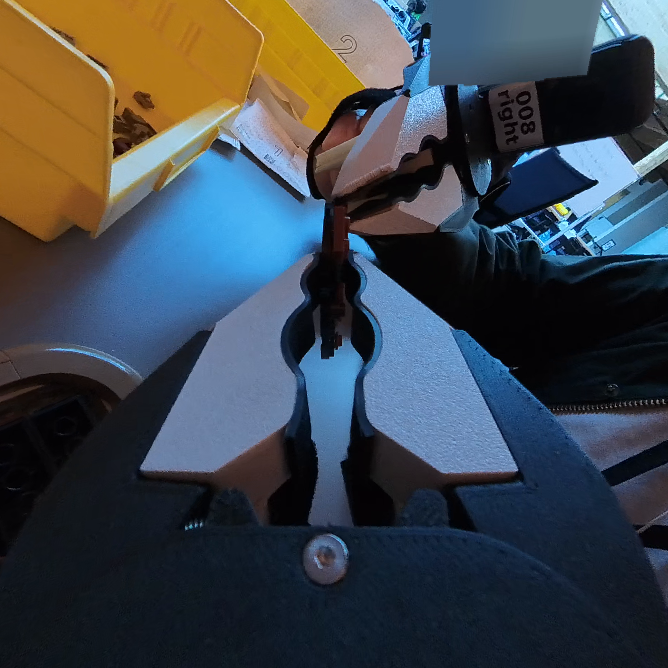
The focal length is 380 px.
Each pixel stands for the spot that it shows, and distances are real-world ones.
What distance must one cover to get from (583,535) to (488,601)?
0.020 metres

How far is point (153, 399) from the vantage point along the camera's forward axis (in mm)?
80

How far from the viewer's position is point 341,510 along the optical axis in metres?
0.223

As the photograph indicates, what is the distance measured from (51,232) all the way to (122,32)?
207mm

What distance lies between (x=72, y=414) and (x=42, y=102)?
0.111 meters

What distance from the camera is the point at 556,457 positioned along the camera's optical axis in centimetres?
6.9

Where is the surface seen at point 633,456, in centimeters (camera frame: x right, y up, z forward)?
(22.3, -8.7, 29.7)

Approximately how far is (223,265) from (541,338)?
347 millimetres

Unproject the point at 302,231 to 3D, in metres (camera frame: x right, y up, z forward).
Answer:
(-0.031, 0.102, 0.356)

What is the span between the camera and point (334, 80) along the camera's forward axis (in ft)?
1.440

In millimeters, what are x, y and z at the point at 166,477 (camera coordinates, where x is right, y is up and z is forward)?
(-28, -23, 68)

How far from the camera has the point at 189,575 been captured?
0.053m

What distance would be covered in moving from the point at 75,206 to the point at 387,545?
0.181 metres

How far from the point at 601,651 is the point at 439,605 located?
0.057 ft

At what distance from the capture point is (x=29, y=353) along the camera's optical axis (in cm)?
14.1

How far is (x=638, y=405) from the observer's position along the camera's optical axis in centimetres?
31.5

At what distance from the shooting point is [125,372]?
0.527 feet

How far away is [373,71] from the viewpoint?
0.547 meters
